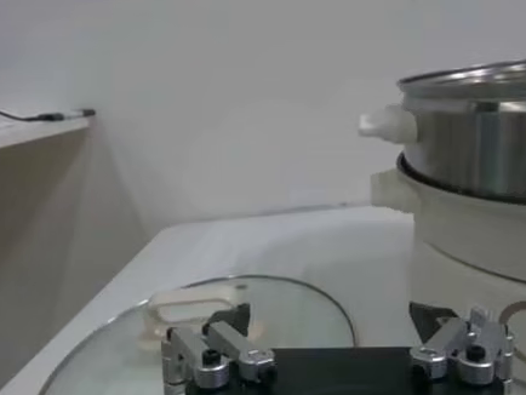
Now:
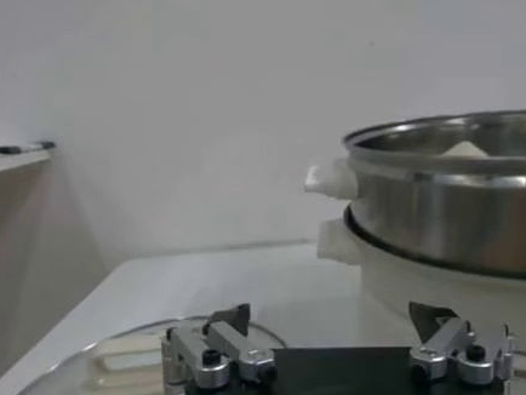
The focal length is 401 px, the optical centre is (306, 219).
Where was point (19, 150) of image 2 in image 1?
[62, 117]
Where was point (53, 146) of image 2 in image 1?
[94, 113]
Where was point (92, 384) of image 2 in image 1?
[149, 334]
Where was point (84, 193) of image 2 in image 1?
[124, 160]
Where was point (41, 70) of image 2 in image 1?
[79, 37]
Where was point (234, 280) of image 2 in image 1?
[275, 241]
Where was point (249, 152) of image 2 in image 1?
[285, 112]
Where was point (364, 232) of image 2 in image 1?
[421, 175]
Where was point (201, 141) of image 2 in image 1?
[238, 103]
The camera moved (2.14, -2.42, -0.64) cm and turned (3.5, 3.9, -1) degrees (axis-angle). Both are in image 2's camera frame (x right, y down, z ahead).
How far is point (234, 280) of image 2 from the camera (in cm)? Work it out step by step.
In image 1: (275, 241)
Lens distortion: small
Corrected for the turn = (275, 241) rotated by (-3.5, -3.9, 1) degrees = (247, 265)
Parallax in y = 265 - 280 = -15 px
Pixels from centre = 265 - 219 = 46 px
Depth = (focal length * move down - pixels from centre * move ahead) / parallax = (401 * (-2.42) - 46 * (-0.64)) / (-15) = (-970.42 - (-29.44)) / (-15) = -940.98 / (-15) = 62.7 cm
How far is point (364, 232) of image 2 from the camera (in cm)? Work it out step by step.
In image 1: (421, 175)
Lens distortion: small
Corrected for the turn = (421, 175) rotated by (-3.5, -3.9, 1) degrees = (392, 202)
Parallax in y = 202 - 232 = -30 px
Pixels from centre = 202 - 219 = -17 px
Depth = (focal length * move down - pixels from centre * move ahead) / parallax = (401 * (-2.42) - (-17) * (-0.64)) / (-30) = (-970.42 - 10.88) / (-30) = -981.3 / (-30) = 32.7 cm
